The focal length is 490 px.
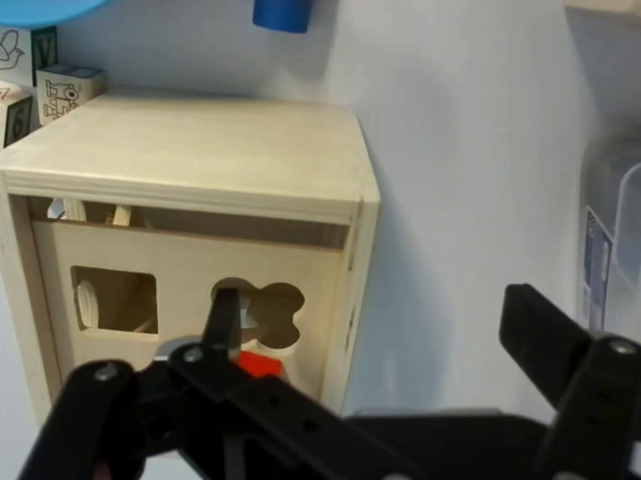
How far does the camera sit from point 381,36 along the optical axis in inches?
10.83

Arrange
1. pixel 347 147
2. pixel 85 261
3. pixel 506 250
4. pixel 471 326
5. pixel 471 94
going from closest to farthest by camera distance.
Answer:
pixel 85 261 → pixel 347 147 → pixel 471 94 → pixel 506 250 → pixel 471 326

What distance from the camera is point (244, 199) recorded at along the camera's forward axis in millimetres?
164

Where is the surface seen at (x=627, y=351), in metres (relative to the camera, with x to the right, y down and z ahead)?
(0.070, 0.026, 0.119)

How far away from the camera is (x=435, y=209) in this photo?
32.8 cm

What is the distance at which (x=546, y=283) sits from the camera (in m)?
0.35

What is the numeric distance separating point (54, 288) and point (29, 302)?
0.01 metres

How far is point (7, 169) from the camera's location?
0.518 ft

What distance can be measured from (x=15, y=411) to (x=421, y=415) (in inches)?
18.18

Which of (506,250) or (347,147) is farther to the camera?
(506,250)

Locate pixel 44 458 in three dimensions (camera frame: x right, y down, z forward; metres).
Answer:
(-0.047, 0.037, 0.080)

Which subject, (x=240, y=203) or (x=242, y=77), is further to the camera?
(x=242, y=77)

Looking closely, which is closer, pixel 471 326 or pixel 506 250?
pixel 506 250

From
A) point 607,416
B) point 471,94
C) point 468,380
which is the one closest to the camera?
point 607,416

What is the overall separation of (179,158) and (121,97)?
10.6cm

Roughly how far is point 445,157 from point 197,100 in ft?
0.50

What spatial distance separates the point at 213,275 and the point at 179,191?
4.1cm

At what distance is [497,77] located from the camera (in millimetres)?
287

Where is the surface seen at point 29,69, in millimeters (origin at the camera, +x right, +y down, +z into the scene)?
(-157, -92, 253)

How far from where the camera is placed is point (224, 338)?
12.4 centimetres

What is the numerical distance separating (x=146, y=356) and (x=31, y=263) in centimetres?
6.2

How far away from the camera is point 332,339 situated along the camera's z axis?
20.1cm

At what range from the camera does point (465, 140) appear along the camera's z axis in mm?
305
